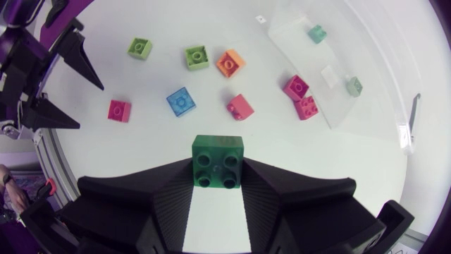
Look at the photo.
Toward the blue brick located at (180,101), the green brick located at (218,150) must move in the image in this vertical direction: up.
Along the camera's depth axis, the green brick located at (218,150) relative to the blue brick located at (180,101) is closer.
